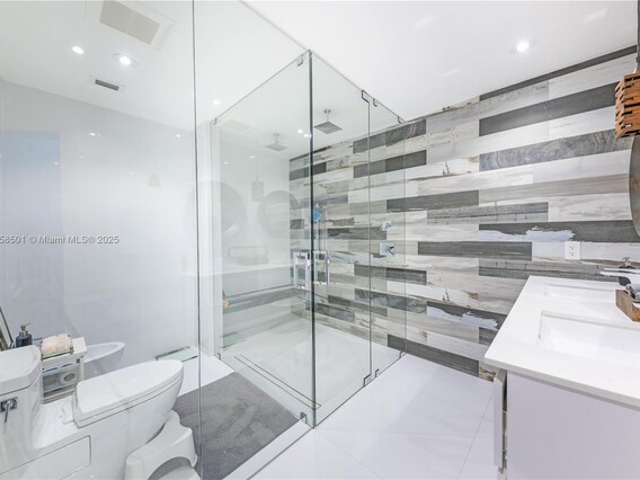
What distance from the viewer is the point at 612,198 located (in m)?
1.57

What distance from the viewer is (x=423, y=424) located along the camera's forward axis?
5.62ft

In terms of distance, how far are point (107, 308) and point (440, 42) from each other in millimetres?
2717

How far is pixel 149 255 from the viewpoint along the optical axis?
201cm

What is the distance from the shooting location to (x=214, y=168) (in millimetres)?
2493

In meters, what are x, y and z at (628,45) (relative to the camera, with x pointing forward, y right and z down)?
(1.50, 1.94, -1.22)

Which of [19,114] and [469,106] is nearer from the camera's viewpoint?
[19,114]

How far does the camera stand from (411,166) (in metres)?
2.59

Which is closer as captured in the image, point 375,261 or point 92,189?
point 92,189

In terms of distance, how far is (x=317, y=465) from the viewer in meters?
1.48

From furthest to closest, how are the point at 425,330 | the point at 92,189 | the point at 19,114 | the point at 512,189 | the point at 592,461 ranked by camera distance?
the point at 425,330
the point at 512,189
the point at 92,189
the point at 19,114
the point at 592,461

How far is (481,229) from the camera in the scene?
211 cm

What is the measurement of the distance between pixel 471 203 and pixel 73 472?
2895 mm

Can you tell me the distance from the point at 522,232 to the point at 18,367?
295cm

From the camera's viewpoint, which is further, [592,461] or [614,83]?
[614,83]

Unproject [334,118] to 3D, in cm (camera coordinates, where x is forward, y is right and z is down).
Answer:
(256, 15, -120)

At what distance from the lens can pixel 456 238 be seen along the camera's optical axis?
226cm

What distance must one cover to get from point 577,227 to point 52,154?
325 centimetres

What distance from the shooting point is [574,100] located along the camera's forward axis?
5.58ft

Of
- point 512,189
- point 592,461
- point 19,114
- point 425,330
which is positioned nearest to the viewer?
point 592,461

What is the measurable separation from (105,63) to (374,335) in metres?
3.02

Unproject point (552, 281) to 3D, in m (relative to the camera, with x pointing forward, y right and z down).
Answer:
(1.63, 1.56, 0.27)

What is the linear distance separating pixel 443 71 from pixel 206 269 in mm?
2576
